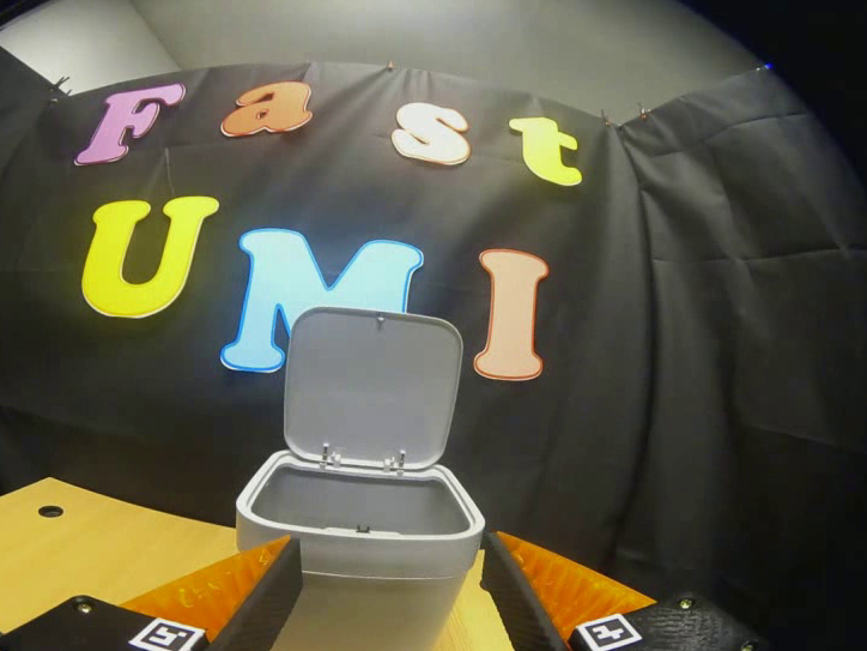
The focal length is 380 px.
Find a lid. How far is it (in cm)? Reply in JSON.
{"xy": [370, 393], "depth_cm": 42.3}
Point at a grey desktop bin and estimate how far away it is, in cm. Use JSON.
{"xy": [353, 492], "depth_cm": 43.4}
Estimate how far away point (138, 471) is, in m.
0.616
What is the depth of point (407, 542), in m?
0.241
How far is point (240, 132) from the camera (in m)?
0.628
